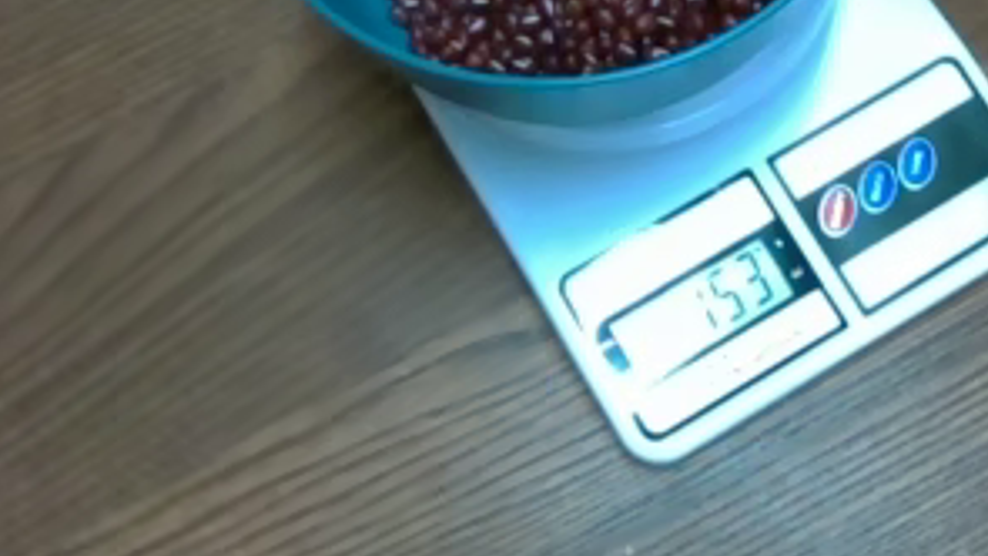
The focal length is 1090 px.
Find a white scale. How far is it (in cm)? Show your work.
Pixel: (738, 229)
Opposite edges: (534, 287), (956, 40)
Span in pixels = √((956 − 534)² + (287 − 40)²) = 489 px
Physical span ≈ 15.1 cm
Depth = focal length × physical span / span in pixels = 1090 × 15.1 / 489 = 33.7 cm
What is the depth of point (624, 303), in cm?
32.0
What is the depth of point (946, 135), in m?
0.331
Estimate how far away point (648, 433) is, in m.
0.314
